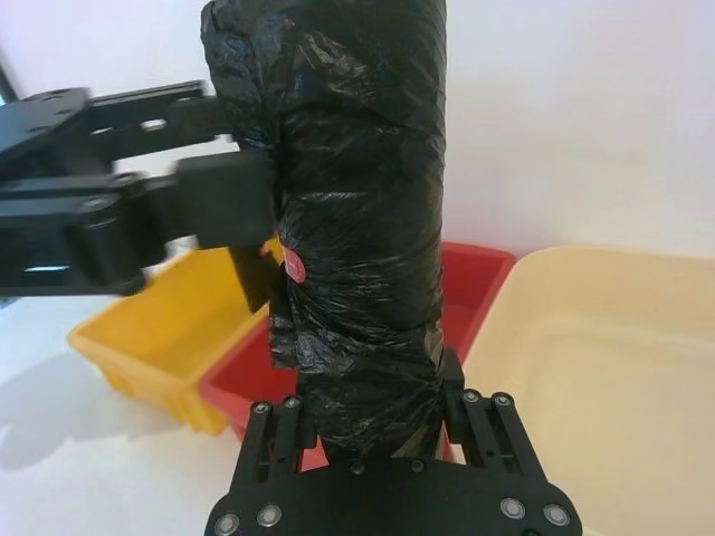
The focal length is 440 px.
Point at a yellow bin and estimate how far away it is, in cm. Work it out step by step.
Pixel: (154, 341)
Endpoints: (127, 394), (249, 311)
Apparent size = sqrt((249 - 127)**2 + (394 - 311)**2) = 148 px
Physical size ~ 15.2 cm
Depth = focal length * physical size / apparent size = 440 * 15.2 / 148 = 45.2 cm
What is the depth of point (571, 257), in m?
0.39
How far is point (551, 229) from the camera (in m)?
0.40
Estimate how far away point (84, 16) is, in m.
0.55
